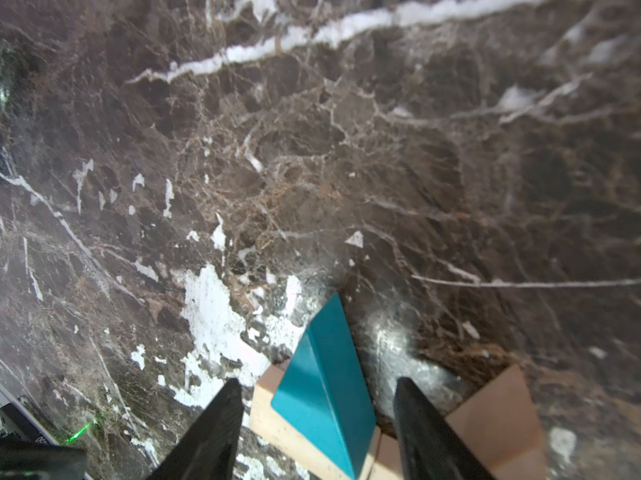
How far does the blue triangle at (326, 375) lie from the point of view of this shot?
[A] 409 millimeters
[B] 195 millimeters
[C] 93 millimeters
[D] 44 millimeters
[C] 93 millimeters
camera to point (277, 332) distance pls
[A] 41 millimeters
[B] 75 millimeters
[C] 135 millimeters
[C] 135 millimeters
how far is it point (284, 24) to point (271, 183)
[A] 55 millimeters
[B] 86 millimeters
[A] 55 millimeters
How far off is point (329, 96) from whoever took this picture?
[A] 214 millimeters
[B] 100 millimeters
[B] 100 millimeters
